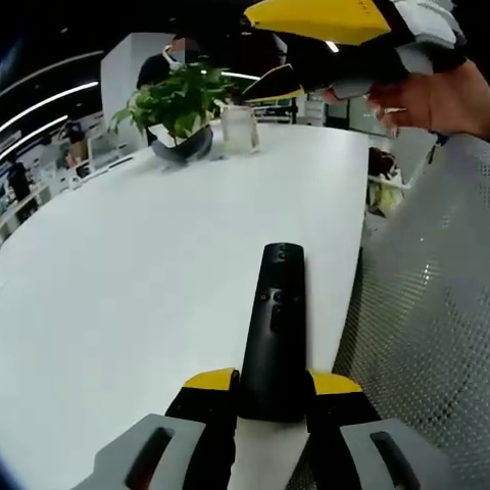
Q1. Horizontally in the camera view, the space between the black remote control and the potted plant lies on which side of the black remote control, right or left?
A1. left

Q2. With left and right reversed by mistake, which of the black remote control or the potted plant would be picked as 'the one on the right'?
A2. the potted plant

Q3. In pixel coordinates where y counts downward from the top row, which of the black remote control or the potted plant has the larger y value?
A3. the black remote control

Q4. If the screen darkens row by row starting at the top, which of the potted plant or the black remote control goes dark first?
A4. the potted plant

